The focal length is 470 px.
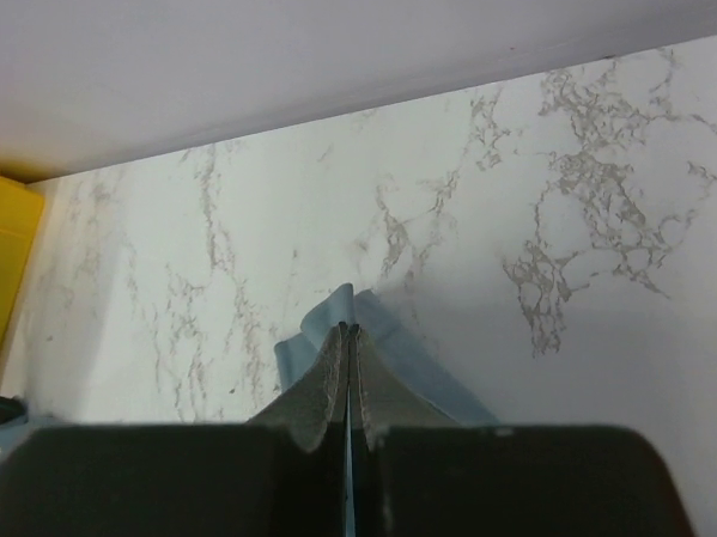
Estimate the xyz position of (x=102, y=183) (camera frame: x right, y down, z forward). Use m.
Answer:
(-0.250, -0.083, 0.453)

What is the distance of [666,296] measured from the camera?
18.3 cm

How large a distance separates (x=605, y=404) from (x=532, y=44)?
172 mm

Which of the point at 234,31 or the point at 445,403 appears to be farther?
the point at 234,31

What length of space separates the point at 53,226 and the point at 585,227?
511 millimetres

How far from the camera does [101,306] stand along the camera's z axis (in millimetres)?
404

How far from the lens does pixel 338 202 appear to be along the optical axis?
11.20 inches

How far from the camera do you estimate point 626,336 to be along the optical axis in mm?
187

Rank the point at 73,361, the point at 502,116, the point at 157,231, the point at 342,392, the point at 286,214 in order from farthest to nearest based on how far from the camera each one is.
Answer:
the point at 73,361
the point at 157,231
the point at 286,214
the point at 502,116
the point at 342,392

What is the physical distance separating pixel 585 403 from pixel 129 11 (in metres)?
0.286

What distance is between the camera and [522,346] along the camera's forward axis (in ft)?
0.680

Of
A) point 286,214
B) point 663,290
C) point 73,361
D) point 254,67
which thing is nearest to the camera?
point 663,290

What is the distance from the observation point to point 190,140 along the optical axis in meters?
0.387

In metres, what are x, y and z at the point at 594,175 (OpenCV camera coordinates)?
(0.105, -0.042, 0.208)

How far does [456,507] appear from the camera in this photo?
3.0 centimetres

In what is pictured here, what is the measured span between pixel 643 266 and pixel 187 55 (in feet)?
0.862

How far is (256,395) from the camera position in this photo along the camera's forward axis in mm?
285

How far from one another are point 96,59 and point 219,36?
94 millimetres

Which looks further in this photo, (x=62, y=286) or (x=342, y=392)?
(x=62, y=286)

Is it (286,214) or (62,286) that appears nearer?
(286,214)

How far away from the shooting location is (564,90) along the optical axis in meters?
0.224

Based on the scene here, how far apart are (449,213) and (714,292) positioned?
11.6 cm

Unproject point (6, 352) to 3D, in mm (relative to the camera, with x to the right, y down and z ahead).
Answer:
(-371, 88, 485)
